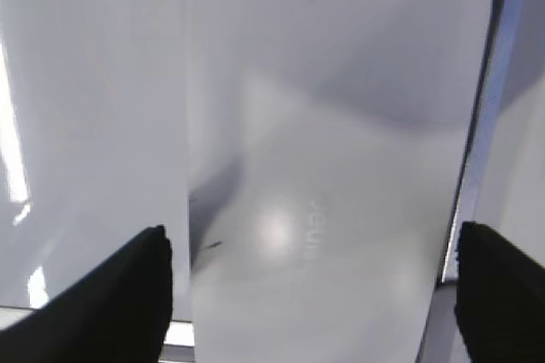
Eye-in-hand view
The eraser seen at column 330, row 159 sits 26 mm from the gripper's fingertips.
